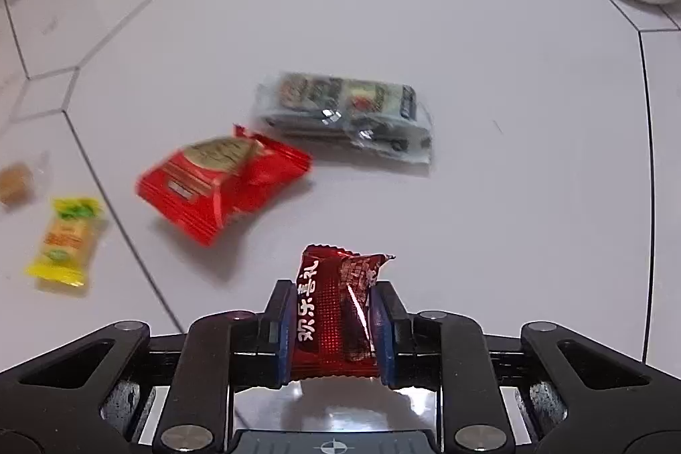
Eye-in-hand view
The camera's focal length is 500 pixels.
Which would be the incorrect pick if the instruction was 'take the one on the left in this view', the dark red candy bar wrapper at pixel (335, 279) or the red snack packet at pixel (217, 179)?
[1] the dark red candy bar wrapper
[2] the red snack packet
[1] the dark red candy bar wrapper
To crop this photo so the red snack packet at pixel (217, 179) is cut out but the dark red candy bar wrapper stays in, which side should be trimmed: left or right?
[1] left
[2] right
[1] left
